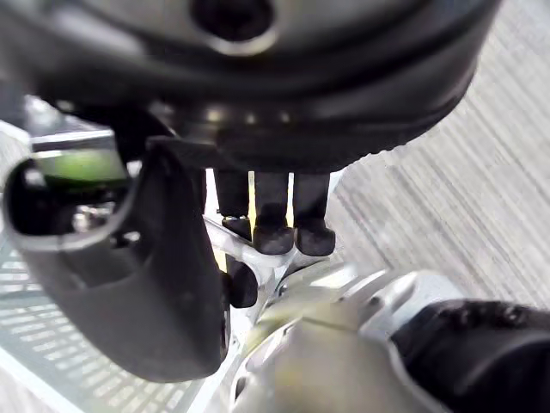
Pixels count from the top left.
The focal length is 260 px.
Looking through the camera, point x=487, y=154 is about 57 centimetres away.
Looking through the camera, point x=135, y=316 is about 6 centimetres away.
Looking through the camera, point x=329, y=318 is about 15 centimetres away.
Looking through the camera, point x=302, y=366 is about 12 centimetres away.
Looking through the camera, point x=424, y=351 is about 10 centimetres away.
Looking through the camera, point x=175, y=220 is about 6 centimetres away.
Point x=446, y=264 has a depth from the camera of 58 centimetres.
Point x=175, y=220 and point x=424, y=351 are 11 centimetres apart.
